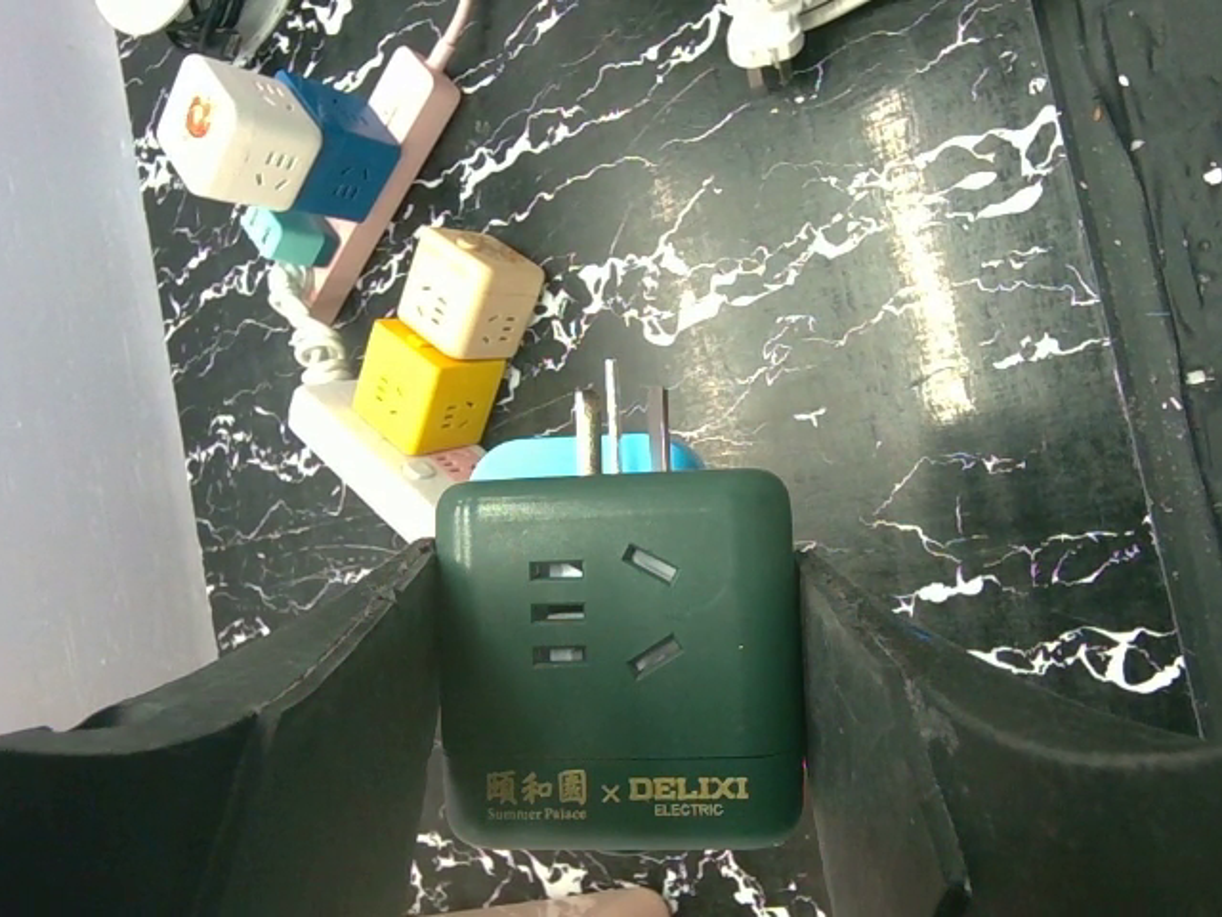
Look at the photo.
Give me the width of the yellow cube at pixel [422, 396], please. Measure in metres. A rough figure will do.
0.08 metres.
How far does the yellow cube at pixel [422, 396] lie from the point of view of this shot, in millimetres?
464 millimetres.
